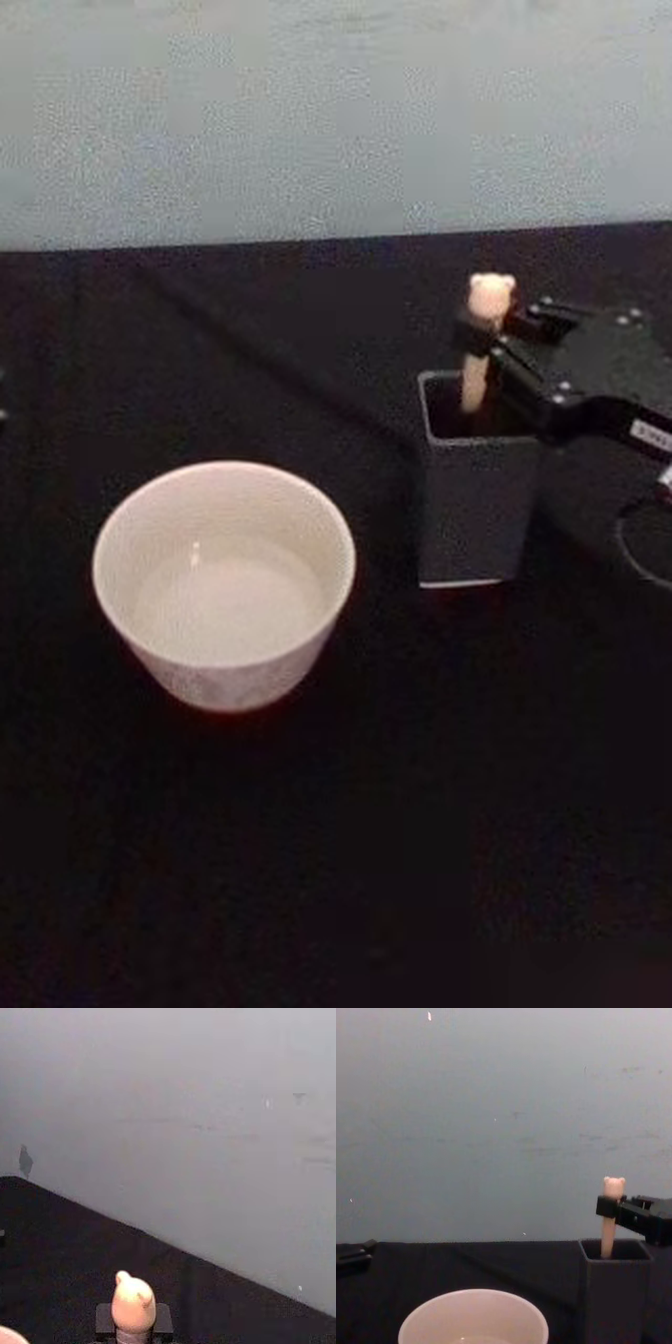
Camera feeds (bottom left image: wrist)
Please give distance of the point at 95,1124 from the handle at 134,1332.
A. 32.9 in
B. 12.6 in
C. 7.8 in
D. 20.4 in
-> D
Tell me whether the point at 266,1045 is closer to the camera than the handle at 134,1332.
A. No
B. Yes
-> A
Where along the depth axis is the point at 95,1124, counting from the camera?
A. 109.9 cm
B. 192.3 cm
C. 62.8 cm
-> C
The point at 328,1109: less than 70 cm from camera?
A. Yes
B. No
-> A
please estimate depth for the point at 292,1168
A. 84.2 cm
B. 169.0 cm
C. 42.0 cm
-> C
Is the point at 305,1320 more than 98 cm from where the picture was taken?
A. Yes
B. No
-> B
